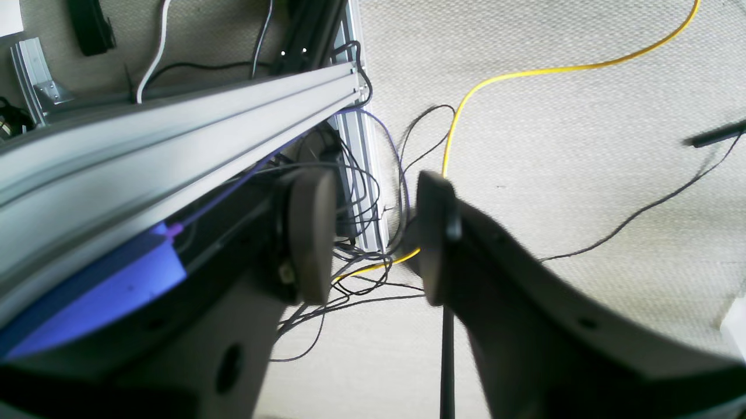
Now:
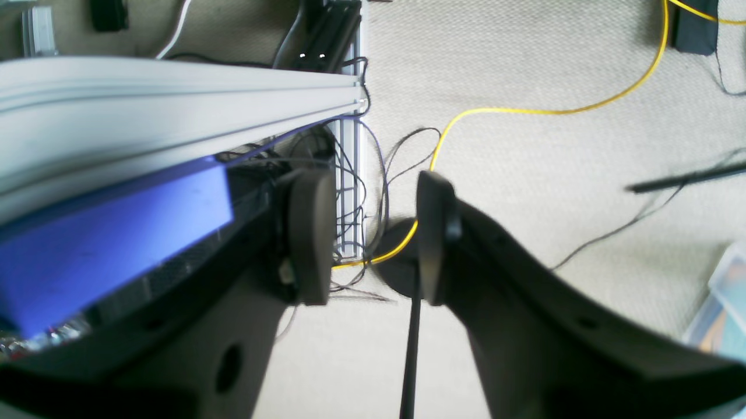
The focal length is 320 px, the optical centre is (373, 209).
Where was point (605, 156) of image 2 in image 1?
[656, 109]
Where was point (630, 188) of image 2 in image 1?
[689, 142]
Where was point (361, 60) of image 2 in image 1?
[353, 45]
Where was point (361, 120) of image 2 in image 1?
[365, 108]
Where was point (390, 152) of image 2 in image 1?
[401, 138]
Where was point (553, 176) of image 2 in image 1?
[593, 139]
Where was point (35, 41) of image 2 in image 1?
[30, 76]
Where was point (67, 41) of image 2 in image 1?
[60, 69]
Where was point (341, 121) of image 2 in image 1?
[343, 114]
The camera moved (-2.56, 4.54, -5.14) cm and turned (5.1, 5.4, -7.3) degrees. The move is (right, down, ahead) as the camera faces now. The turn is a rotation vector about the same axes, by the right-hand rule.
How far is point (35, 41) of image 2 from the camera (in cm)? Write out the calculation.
In image 1: (30, 76)
Lens distortion: too large to triangulate
Estimated depth ≈ 75.8 cm
